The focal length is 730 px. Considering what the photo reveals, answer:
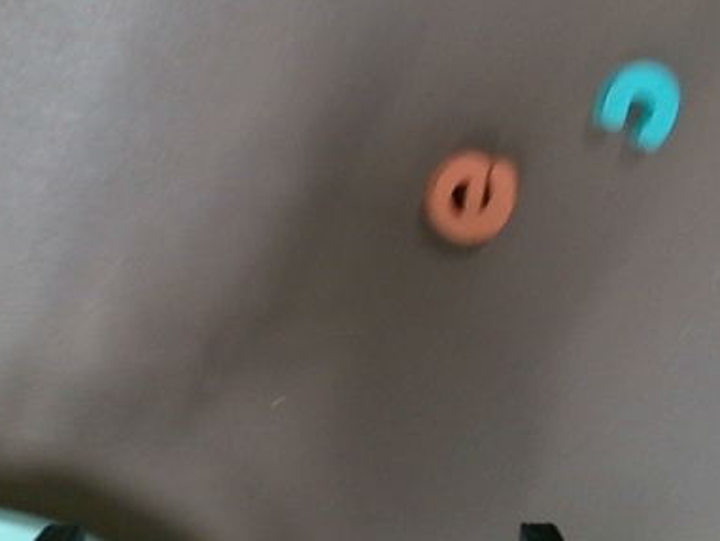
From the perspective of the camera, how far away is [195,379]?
0.729 ft

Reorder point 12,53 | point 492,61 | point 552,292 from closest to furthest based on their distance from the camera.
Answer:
point 12,53 < point 492,61 < point 552,292

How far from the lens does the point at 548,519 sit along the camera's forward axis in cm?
25.8

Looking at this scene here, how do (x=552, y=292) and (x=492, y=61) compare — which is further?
(x=552, y=292)

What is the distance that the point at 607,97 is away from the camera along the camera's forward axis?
0.220 m

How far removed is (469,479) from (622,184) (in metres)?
0.109

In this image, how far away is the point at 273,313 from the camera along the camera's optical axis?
22.2 cm

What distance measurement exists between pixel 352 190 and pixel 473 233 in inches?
1.52

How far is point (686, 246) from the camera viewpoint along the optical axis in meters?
0.243

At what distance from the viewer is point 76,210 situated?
0.672ft

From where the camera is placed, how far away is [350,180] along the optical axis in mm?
217

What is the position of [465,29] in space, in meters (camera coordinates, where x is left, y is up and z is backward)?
(-0.031, 0.070, -0.213)

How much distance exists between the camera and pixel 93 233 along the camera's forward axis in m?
0.207

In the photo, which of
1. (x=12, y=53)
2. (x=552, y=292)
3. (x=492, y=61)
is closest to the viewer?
(x=12, y=53)

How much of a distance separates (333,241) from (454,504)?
101mm

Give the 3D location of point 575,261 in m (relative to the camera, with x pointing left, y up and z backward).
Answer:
(-0.069, 0.003, -0.237)

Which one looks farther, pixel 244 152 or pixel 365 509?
pixel 365 509

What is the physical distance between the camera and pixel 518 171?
8.90 inches

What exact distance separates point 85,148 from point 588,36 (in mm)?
151

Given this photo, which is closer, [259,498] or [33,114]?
[33,114]

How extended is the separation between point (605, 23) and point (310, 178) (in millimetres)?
101

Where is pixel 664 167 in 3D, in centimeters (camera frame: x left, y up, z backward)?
(-9.7, 3.3, -23.4)

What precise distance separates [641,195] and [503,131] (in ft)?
0.171
